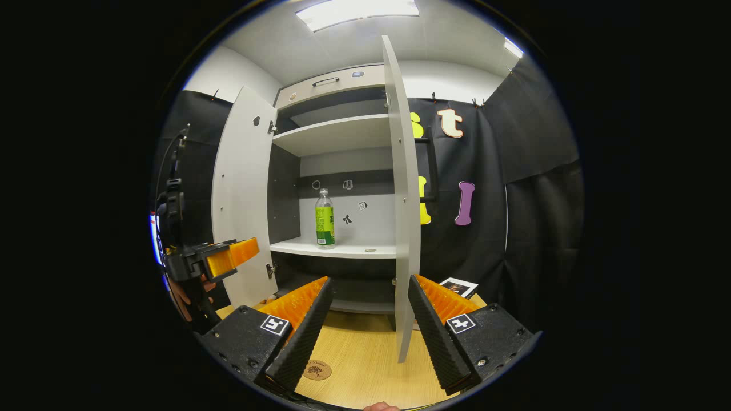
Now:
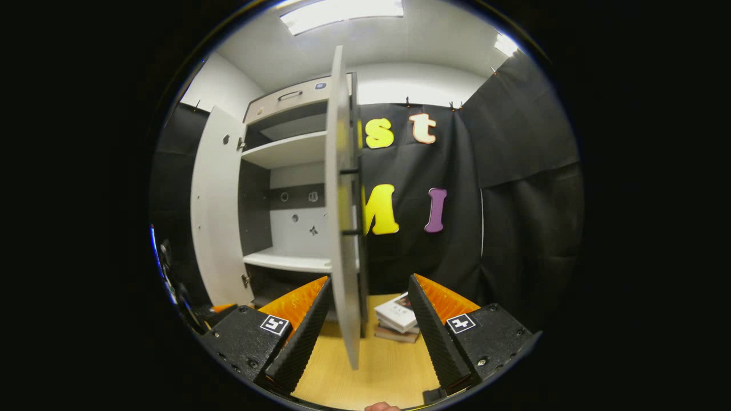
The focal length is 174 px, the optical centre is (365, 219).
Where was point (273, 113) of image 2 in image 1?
[308, 99]
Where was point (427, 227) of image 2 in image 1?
[457, 220]
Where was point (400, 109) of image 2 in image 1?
[427, 104]
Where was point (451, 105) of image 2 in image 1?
[474, 102]
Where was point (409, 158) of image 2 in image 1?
[440, 152]
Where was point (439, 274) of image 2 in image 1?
[465, 269]
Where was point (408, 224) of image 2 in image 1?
[440, 216]
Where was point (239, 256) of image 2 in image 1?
[265, 244]
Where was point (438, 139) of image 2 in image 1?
[465, 134]
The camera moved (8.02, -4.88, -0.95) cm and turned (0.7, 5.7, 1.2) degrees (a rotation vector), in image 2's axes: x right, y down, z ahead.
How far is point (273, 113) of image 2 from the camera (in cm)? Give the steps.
Same point in image 1: (308, 99)
Lens distortion: too large to triangulate
Depth ≈ 44.6 cm
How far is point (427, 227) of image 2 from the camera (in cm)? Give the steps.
Same point in image 1: (457, 220)
Lens distortion: too large to triangulate
Depth ≈ 94.3 cm
